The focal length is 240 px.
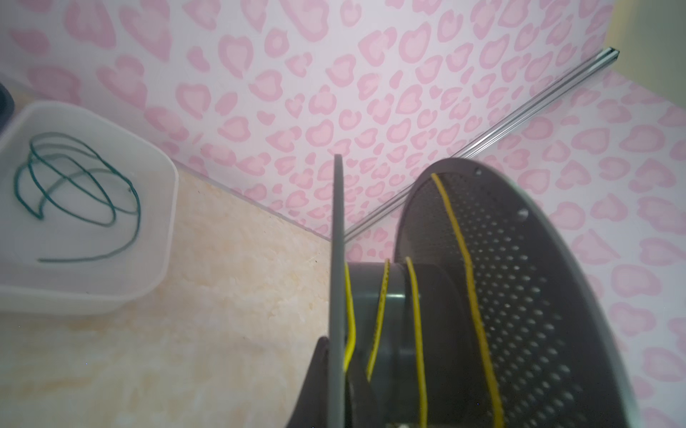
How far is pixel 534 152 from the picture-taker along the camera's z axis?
2.286 ft

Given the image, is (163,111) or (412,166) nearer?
(163,111)

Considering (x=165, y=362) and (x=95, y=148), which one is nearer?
(x=165, y=362)

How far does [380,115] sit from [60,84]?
58.7cm

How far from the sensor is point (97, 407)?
0.240 m

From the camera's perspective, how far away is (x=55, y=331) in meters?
0.244

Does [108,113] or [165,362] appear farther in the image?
[108,113]

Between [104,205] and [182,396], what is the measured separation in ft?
0.866

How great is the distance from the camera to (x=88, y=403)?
0.237m

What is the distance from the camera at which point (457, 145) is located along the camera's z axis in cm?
77.2

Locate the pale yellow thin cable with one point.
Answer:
(416,314)

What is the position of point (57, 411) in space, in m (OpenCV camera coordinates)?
(-0.254, 0.170, 0.220)

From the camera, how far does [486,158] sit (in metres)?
0.769

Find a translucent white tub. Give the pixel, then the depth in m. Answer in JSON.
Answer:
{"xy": [163, 237], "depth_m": 0.325}

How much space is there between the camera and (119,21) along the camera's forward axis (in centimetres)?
34.2

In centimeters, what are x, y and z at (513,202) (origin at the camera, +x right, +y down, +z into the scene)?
(7.0, -0.4, 9.4)

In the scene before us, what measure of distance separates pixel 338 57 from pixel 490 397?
1.717 ft

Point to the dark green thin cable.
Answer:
(74, 177)

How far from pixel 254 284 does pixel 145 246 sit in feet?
0.675

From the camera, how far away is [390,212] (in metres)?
0.884
